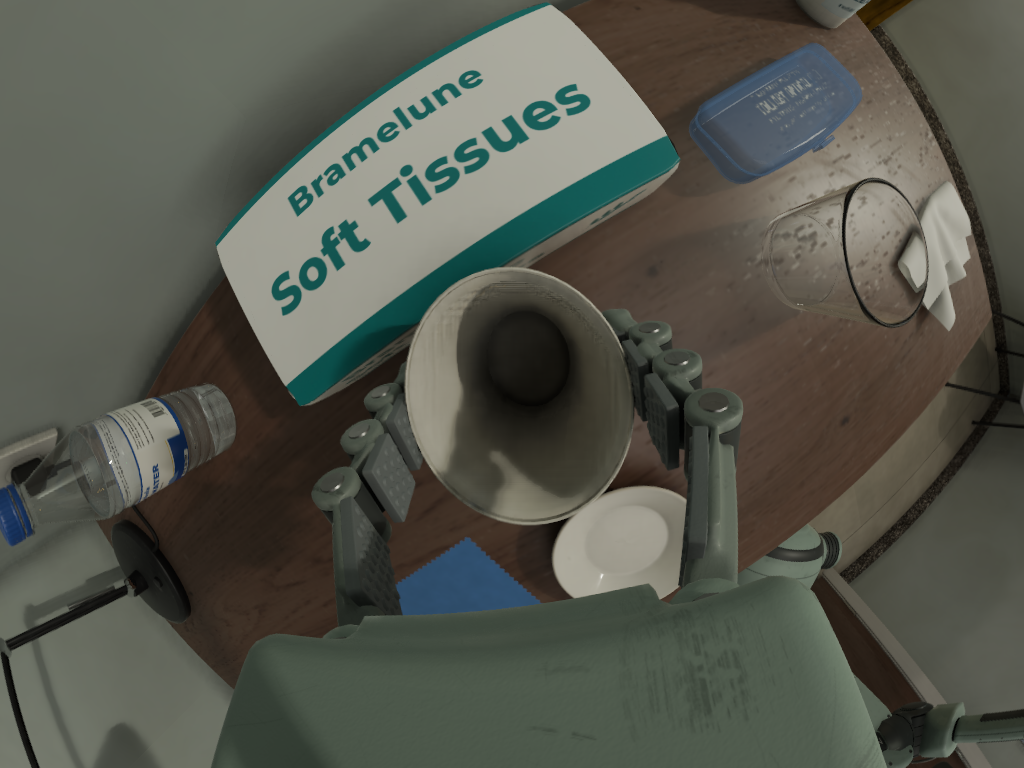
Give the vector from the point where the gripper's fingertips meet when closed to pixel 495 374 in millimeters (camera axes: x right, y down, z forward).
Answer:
(-12, -2, 85)

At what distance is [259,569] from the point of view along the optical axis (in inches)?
12.14

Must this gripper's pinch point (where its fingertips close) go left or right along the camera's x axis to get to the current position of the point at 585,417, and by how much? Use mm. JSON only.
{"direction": "right", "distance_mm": 31}

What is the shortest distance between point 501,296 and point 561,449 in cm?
7.3

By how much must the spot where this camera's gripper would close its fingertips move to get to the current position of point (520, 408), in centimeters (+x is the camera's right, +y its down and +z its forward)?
(0.3, 1.8, 8.2)

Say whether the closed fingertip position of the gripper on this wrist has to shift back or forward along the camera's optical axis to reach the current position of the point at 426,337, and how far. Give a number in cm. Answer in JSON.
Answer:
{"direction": "back", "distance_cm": 2.1}

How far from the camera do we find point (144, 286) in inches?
7.37

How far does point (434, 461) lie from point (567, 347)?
4.75 inches

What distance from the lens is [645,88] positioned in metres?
0.20

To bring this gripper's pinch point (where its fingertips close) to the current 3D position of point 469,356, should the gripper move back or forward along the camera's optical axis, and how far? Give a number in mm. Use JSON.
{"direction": "forward", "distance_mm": 46}

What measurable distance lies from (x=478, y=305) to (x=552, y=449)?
7.4 cm

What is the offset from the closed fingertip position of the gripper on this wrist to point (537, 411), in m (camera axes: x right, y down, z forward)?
(0.013, 0.020, 0.079)

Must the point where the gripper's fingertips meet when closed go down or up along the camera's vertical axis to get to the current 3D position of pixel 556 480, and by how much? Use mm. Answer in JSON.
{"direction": "down", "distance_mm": 43}

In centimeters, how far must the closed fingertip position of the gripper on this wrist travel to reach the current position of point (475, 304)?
3.2

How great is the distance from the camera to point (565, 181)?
15.6cm

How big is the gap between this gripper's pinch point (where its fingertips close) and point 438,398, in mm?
33

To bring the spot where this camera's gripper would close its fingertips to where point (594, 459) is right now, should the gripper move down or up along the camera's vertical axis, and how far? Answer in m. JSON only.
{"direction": "down", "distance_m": 0.032}

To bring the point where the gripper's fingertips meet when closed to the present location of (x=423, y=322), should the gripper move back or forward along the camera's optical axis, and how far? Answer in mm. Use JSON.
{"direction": "back", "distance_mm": 26}

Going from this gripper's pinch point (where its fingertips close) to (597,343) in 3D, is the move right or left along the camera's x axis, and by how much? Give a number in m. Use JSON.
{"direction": "right", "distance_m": 0.029}

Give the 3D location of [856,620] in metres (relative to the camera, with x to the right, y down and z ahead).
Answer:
(1.323, 0.908, 0.895)
